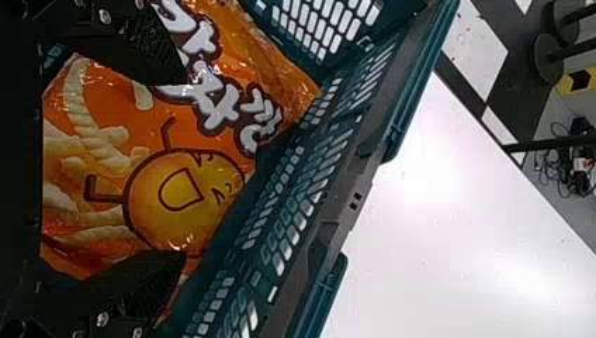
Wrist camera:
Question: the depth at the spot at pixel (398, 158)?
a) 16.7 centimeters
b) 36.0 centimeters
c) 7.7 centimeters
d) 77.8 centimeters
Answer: b)

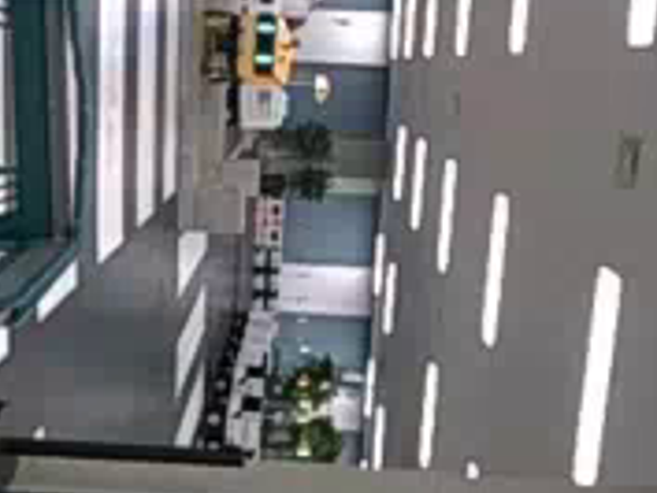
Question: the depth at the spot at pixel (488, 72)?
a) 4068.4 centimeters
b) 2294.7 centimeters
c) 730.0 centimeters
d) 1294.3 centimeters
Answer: c)

